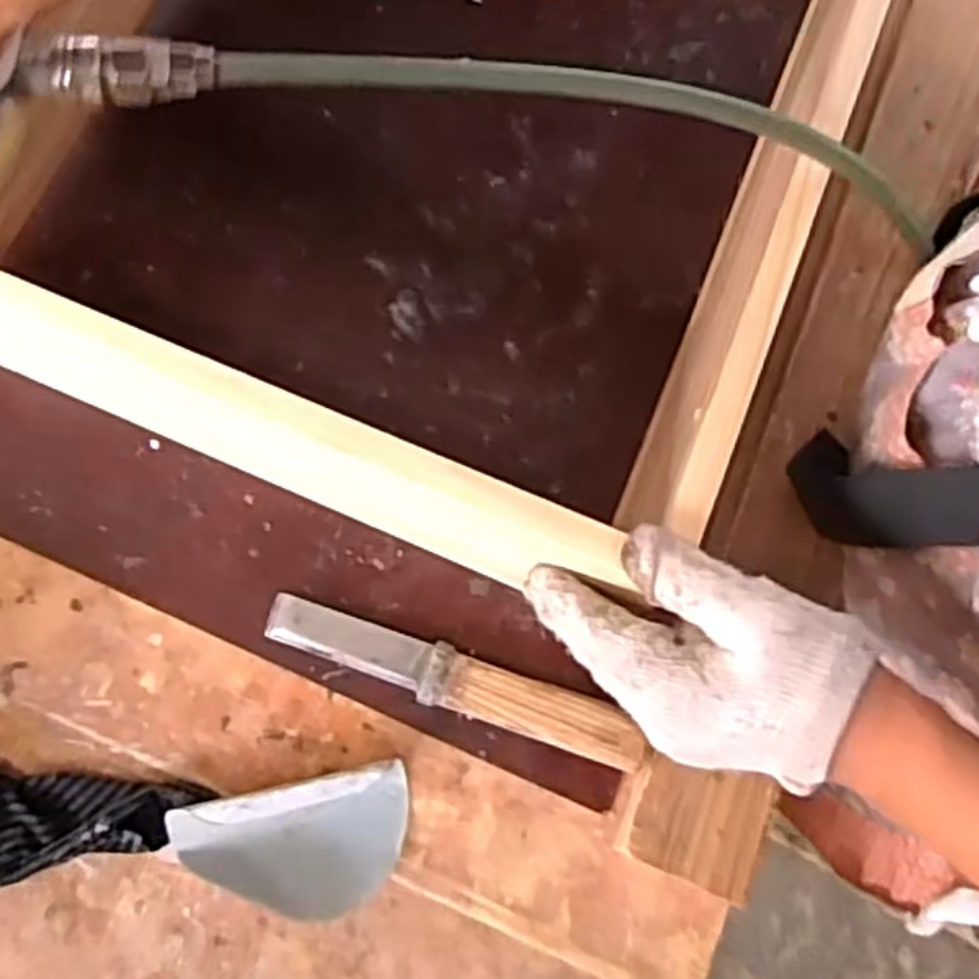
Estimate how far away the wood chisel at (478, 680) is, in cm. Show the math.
Edge pixels: (265, 621), (646, 748)
True span ≈ 20.5 cm
Apparent span = √((646 - 265)² + (748 - 621)²) = 402 px
Focal length ≈ 910 px
Depth = focal length × true span / apparent span = 910 × 20.5 / 402 = 46.4 cm
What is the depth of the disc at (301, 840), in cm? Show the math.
Edge pixels: (160, 854), (410, 798)
True span ≈ 12.4 cm
Apparent span = √((410 - 160)² + (854 - 798)²) = 256 px
Depth = focal length × true span / apparent span = 910 × 12.4 / 256 = 44.1 cm
